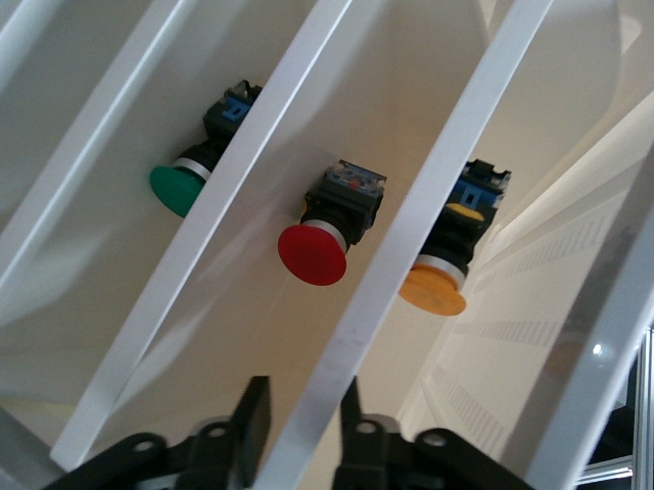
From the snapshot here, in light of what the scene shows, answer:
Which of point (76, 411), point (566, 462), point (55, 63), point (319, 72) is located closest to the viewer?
point (566, 462)

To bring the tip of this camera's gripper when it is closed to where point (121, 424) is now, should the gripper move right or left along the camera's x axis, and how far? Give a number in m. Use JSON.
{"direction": "left", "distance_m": 0.069}

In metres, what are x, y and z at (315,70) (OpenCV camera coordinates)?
(-0.006, -0.069, 0.153)

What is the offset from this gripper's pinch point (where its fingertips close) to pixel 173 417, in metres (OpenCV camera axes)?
(-0.068, 0.021, 0.032)

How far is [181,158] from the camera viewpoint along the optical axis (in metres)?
0.202

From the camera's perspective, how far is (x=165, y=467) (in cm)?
10.7

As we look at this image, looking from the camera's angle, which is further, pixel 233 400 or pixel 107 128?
pixel 233 400

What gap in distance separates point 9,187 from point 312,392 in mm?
190

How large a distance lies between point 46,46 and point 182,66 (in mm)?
68

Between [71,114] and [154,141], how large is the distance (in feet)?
0.178

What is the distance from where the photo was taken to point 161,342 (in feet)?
0.497

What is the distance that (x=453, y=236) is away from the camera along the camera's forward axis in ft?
0.641

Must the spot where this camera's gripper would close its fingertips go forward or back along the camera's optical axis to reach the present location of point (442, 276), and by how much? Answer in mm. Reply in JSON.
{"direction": "forward", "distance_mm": 26}

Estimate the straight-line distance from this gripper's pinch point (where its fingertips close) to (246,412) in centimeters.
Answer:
3.9

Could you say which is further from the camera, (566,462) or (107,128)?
(107,128)

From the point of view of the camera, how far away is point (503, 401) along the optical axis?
6.95 inches

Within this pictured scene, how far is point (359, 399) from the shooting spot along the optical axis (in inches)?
5.51

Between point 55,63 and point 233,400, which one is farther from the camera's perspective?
point 233,400

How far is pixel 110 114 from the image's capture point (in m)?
0.155

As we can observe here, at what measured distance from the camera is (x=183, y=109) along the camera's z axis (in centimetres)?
19.5

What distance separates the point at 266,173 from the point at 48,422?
13.0 centimetres

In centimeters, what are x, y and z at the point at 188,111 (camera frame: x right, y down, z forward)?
(-7.2, -7.0, 20.0)

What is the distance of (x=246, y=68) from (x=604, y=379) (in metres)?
0.216

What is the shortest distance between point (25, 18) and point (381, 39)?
168 mm

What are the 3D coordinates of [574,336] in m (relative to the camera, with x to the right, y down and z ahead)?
(0.081, 0.029, 0.131)

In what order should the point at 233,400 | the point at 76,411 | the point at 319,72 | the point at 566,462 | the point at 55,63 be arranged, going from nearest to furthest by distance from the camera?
the point at 566,462, the point at 76,411, the point at 319,72, the point at 55,63, the point at 233,400

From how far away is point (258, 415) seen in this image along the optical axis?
13.5 cm
